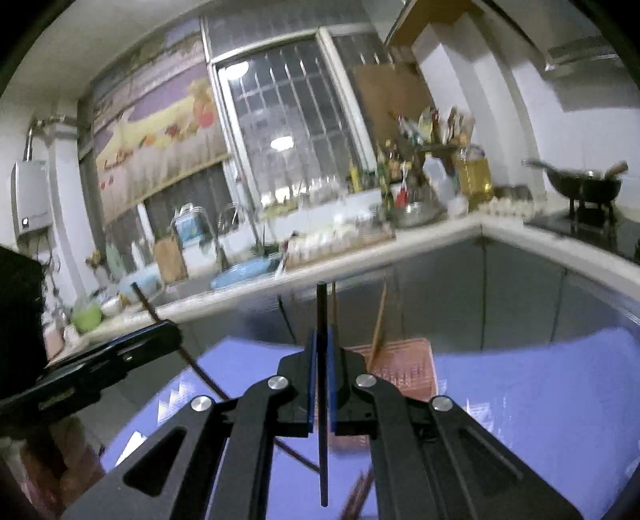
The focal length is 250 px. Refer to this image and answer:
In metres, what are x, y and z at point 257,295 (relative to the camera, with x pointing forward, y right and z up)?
(0.769, -0.208, -0.070)

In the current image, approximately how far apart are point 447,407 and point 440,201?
42.66 inches

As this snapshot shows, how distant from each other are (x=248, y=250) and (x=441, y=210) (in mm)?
947

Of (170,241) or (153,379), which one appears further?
(170,241)

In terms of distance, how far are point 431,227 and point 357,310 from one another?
0.415 m

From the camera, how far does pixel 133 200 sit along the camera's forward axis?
1.191m

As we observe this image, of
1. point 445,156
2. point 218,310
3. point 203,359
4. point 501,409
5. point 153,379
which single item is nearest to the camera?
point 501,409

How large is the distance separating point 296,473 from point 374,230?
31.67 inches

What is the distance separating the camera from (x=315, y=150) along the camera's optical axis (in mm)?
1355

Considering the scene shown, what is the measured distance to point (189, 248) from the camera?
4.082 feet

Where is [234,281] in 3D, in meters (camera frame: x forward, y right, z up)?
(0.893, -0.332, -0.027)

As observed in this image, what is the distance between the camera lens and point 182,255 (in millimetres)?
1249

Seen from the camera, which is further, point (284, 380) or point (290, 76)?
point (290, 76)

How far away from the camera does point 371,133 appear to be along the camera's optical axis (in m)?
1.177

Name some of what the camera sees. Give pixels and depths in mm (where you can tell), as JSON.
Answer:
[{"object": "dark chopstick", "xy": [320, 308]}, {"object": "pink perforated basket", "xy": [404, 364], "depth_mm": 313}]

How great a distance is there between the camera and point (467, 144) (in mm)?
818

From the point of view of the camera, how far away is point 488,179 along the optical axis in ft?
2.761

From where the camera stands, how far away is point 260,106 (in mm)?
1241
